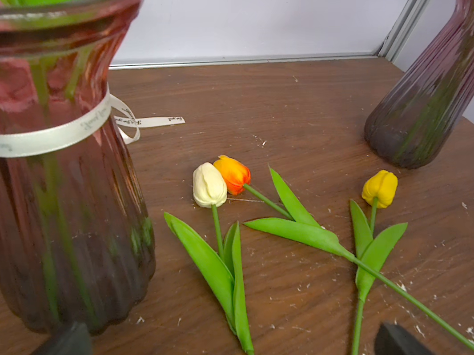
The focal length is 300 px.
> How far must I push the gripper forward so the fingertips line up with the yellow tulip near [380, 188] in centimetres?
23.8 cm
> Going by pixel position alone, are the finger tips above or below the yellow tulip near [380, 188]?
below
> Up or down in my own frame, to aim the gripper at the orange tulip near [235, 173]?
down
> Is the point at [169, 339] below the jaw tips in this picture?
yes
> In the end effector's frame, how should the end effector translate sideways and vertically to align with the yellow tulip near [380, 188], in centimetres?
18.0 cm right, 10.0 cm down
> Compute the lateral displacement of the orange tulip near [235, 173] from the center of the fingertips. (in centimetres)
0.8 cm right
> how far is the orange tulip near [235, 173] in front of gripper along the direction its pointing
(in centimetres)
21.8 cm
